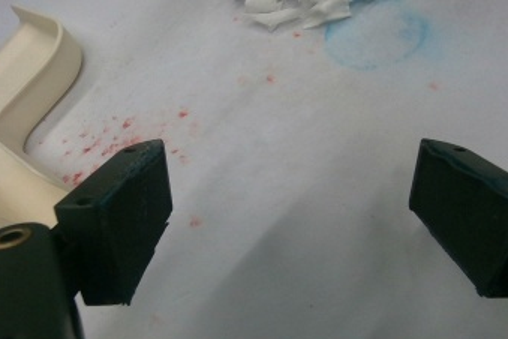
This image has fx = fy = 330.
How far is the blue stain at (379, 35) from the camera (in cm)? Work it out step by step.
Real size: about 4.5 cm
Opposite edges: (325, 35), (427, 35)
Apparent size = 427 - 325 = 102 px
Distance from the camera = focal length * real size / apparent size = 330 * 4.5 / 102 = 14.6 cm
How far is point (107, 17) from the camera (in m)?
0.219
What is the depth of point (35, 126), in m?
0.187
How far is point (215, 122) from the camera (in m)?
0.152
